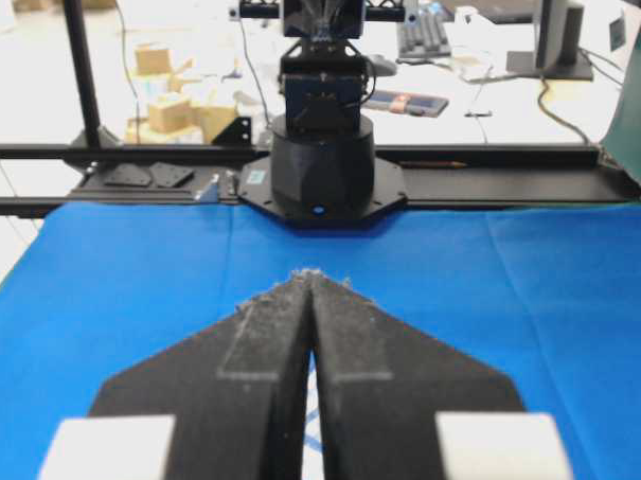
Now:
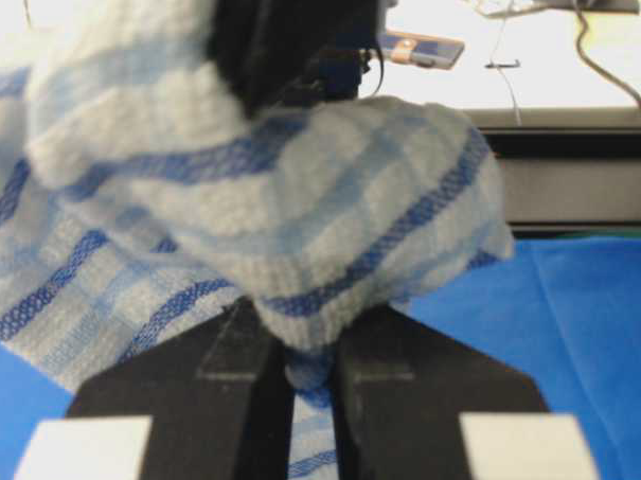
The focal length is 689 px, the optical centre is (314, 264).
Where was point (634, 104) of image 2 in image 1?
[580, 140]
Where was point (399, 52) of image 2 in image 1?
[396, 105]
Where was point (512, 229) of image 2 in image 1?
[471, 203]
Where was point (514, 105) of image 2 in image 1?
[485, 139]
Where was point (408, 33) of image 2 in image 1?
[403, 92]
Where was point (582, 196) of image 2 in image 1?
[529, 190]
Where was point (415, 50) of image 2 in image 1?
[409, 103]
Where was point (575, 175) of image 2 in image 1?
[526, 177]
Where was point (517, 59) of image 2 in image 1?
[490, 110]
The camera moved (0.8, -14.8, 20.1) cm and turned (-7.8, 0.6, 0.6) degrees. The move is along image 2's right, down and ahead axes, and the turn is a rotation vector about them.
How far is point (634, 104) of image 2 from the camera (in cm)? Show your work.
Same point in image 1: (580, 140)
Lens distortion: small
Without the rotation = (580, 140) rotated by (7.8, -0.6, -0.6) degrees = (579, 38)
Shift in y = 38 - 104 = -66 px
Pixels from centre = 38 - 264 = -226 px
Depth = (focal length * move down - pixels from centre * move ahead) / shift = (689 * (-14.8) - (-226) * 20.1) / (-66) = (-10197.2 - (-4542.6)) / (-66) = -5654.6 / (-66) = 85.7 cm
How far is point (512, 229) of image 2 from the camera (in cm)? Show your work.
Same point in image 1: (471, 203)
Lens distortion: small
Without the rotation = (471, 203) rotated by (7.8, -0.6, -0.6) degrees = (466, 105)
Shift in y = 105 - 229 = -124 px
Pixels from centre = 105 - 264 = -159 px
Depth = (focal length * move down - pixels from centre * move ahead) / shift = (689 * (-14.8) - (-159) * 20.1) / (-124) = (-10197.2 - (-3195.9)) / (-124) = -7001.3 / (-124) = 56.5 cm
